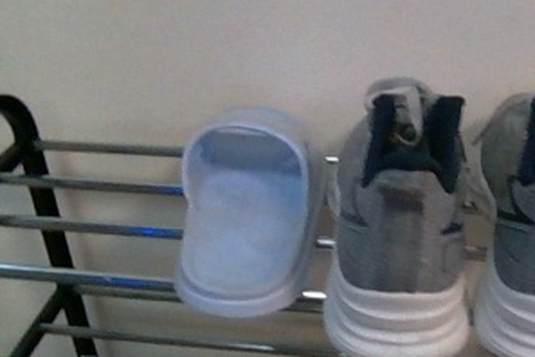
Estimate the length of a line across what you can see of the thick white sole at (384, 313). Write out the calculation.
Actual span: about 7.9 cm
Opposite edges: (324, 306), (467, 324)
Span in the image = sqrt((467 - 324)^2 + (324 - 306)^2) = 144 px
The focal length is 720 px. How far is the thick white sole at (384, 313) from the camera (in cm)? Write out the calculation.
Distance from the camera = focal length * actual span / span in the image = 720 * 7.9 / 144 = 39.5 cm
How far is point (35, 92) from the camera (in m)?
0.573
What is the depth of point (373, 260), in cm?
37.2
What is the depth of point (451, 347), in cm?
38.6
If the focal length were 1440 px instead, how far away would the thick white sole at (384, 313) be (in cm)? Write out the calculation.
Distance from the camera = focal length * actual span / span in the image = 1440 * 7.9 / 144 = 79.0 cm
